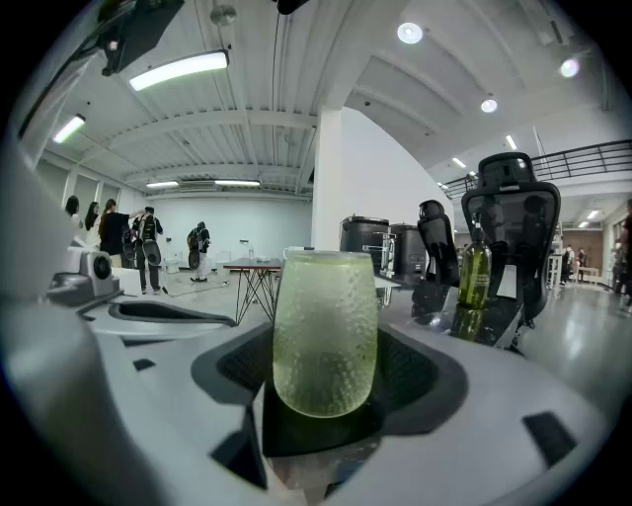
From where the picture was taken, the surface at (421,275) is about 198.6 centimetres away.
